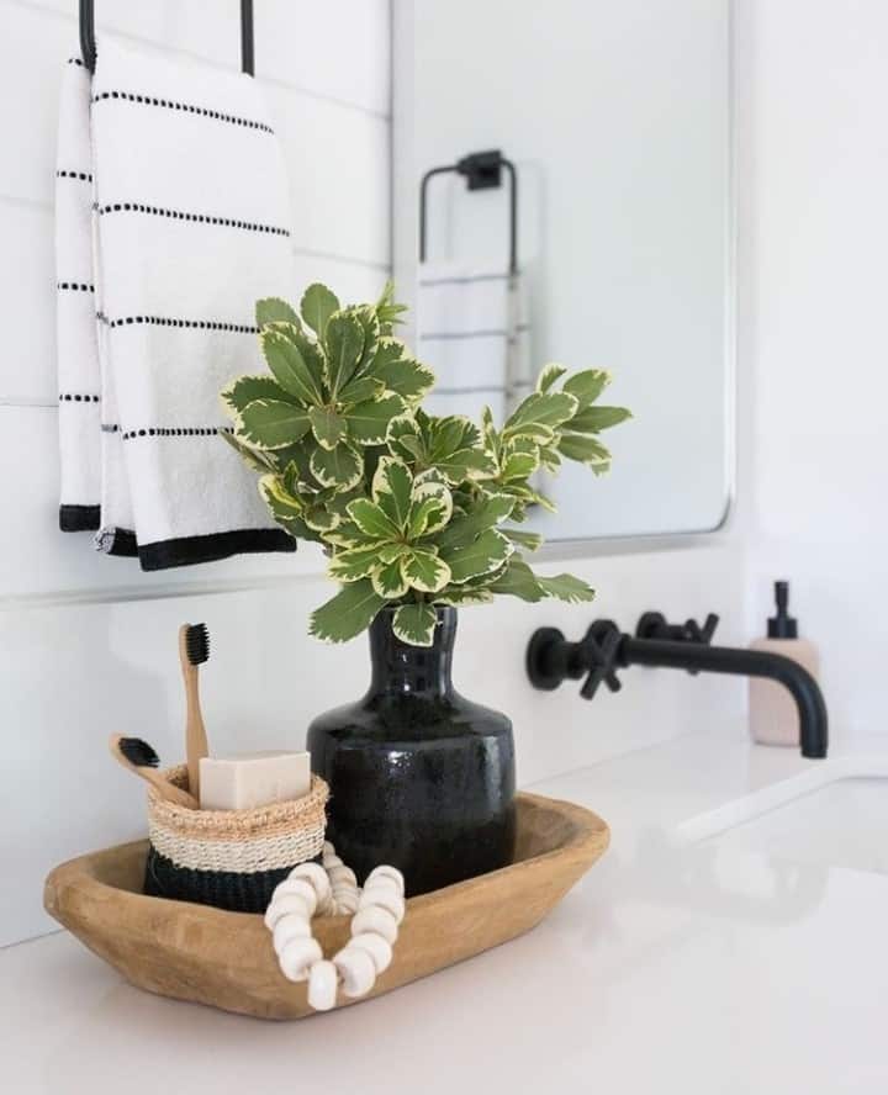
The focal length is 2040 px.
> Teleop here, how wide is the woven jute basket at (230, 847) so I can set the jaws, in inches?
about 4.5 inches
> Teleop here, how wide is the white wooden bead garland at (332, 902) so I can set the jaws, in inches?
about 3.4 inches
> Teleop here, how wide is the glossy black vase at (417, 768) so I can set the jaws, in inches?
about 5.1 inches
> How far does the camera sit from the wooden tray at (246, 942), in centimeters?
about 125.4 centimeters
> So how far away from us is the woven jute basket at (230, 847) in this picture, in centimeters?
about 131.0 centimeters
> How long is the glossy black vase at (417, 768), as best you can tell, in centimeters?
about 19.5 centimeters
